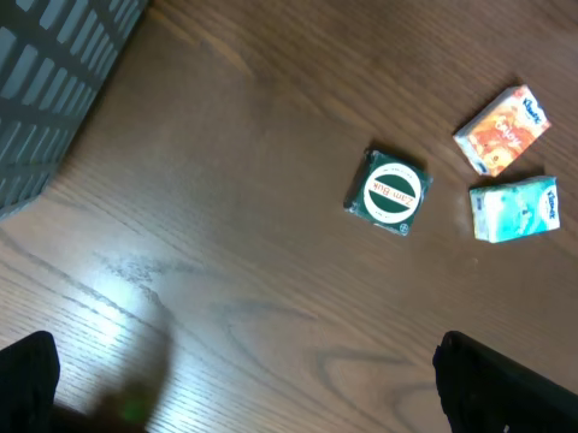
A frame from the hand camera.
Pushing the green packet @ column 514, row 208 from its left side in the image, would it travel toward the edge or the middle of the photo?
The edge.
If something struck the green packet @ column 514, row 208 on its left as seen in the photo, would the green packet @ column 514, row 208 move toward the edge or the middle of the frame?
The edge.
